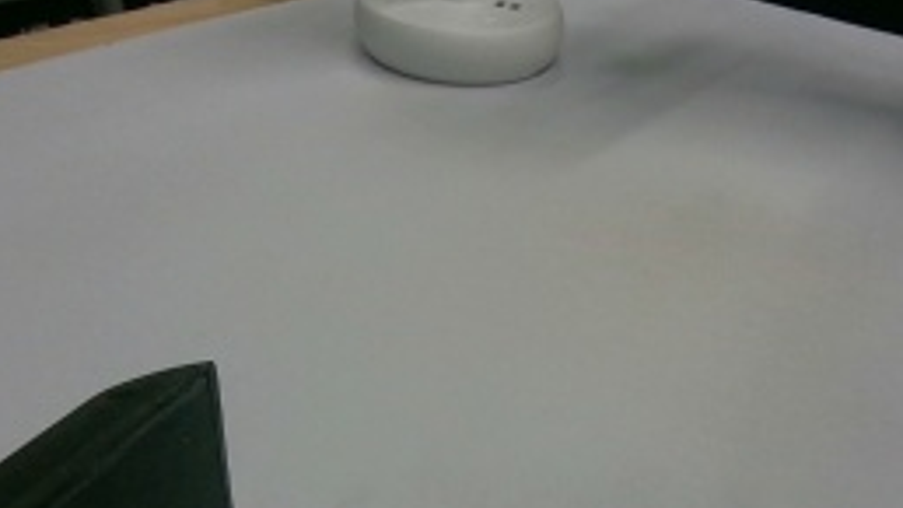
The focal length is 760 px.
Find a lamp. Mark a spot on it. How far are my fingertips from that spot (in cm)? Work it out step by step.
Where the fingertips would meet: at (593, 415), depth ~ 11.4 cm
Lamp: at (463, 26), depth ~ 39.3 cm
Ahead = object depth - fingertip depth = 39.3 - 11.4 = 27.9 cm
Right of the fingertips ~ -4.3 cm
Down from the fingertips ~ -18.3 cm
Total distance = sqrt(ahead**2 + right**2 + down**2) = sqrt(27.9**2 + (-4.3)**2 + (-18.3)**2) = 33.6 cm
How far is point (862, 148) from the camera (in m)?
0.390
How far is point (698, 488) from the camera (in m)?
0.208
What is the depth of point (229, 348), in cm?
23.4
